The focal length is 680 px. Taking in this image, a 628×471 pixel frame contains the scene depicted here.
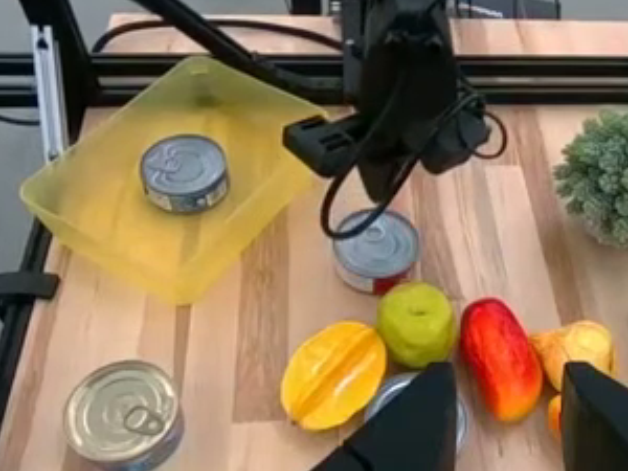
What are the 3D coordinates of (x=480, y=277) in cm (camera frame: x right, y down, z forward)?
(17.0, 4.2, 67.6)

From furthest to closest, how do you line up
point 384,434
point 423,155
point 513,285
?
point 513,285 → point 423,155 → point 384,434

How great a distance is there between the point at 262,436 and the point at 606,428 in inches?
21.10

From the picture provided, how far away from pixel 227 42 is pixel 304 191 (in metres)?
0.186

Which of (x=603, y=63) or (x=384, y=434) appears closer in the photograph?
(x=384, y=434)

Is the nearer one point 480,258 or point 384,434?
point 384,434

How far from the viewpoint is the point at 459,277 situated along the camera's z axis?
678 millimetres

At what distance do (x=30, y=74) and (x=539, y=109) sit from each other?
2.000 feet

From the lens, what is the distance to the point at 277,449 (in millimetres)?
577

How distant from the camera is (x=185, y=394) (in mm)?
615

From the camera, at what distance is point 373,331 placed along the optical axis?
0.587 meters

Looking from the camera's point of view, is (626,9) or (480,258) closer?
(480,258)

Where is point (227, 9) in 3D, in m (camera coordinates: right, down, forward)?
(-0.282, -0.774, 2.478)

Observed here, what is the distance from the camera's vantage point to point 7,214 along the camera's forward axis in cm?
190.8

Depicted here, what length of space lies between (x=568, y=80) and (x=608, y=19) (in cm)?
187.1

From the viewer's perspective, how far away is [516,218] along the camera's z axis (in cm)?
72.3

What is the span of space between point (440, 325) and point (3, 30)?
229.6cm

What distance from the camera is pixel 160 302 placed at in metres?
0.680

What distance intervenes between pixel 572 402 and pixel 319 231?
0.635m

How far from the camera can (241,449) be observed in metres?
0.580

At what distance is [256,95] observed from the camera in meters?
0.810

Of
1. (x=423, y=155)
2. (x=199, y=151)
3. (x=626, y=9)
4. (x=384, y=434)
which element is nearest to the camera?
(x=384, y=434)

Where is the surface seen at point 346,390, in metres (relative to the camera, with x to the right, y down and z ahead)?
(0.028, 0.127, 0.556)
